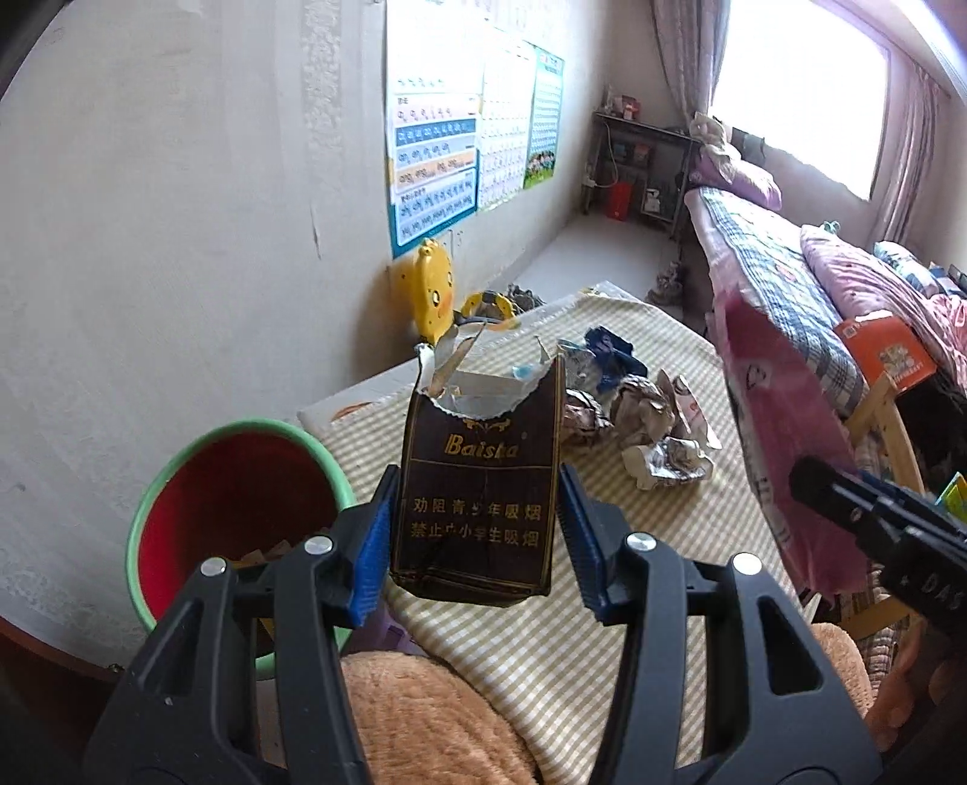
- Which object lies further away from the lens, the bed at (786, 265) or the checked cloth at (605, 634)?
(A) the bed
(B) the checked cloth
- A
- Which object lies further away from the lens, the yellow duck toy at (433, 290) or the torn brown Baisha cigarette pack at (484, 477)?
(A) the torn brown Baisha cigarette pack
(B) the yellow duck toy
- B
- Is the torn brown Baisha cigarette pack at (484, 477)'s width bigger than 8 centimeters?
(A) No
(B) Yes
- A
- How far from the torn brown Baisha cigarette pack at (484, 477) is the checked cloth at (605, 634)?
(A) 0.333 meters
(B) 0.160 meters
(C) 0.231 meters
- C
